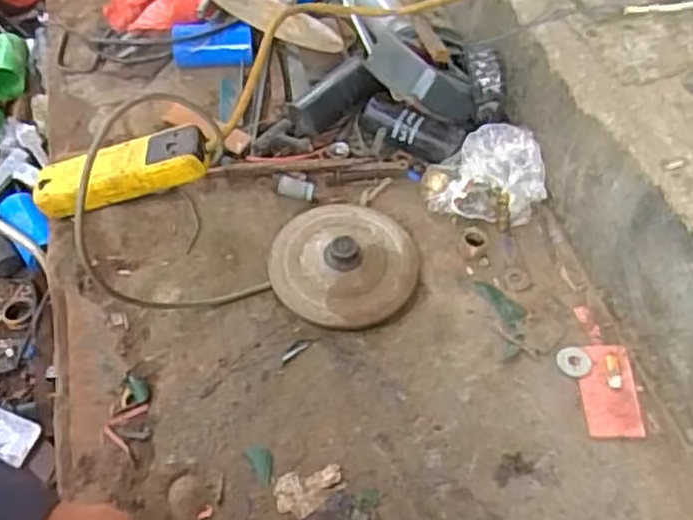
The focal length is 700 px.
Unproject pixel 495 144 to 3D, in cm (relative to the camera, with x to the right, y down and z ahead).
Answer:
(15.4, -12.0, 73.0)

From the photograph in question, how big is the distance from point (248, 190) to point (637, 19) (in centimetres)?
43.4

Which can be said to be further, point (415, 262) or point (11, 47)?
point (11, 47)

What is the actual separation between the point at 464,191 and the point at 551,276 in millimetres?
127

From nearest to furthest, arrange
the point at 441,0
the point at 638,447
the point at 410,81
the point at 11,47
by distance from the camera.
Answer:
the point at 638,447 → the point at 410,81 → the point at 441,0 → the point at 11,47

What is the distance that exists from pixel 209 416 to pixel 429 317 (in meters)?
0.22

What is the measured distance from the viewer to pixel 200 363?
2.135 ft

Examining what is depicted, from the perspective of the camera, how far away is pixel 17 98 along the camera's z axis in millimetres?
1100

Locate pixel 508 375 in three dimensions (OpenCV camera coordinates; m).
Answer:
(0.147, 0.105, 0.641)

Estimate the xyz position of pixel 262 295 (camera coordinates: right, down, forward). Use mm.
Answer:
(-82, 35, 689)

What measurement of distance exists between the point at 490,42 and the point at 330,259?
0.975 ft

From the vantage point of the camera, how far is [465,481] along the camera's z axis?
1.901ft

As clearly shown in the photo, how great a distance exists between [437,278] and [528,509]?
0.23 metres

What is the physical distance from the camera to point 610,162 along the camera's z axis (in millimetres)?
632

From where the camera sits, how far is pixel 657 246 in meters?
0.59

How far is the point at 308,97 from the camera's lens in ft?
2.61

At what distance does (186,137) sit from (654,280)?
1.534ft

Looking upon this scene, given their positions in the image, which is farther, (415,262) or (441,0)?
(441,0)

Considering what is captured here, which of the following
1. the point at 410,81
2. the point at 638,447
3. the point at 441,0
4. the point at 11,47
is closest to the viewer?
the point at 638,447

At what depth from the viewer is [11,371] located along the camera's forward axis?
2.678 ft

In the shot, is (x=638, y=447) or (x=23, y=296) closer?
(x=638, y=447)

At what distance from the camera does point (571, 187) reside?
0.70 meters

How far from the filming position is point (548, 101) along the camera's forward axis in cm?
72.1
